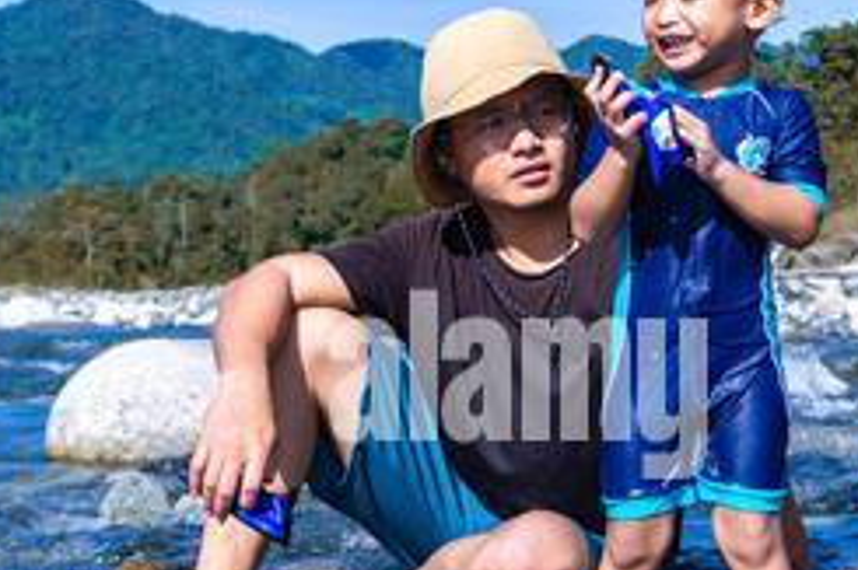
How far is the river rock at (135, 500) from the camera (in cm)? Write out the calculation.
Opposite edges: (98, 506), (172, 506)
Actual size ≈ 21.3 cm
Apparent size = 172 − 98 = 74 px
Focal length ≈ 1720 px
Depth = focal length × actual size / apparent size = 1720 × 21.3 / 74 = 495.1 cm
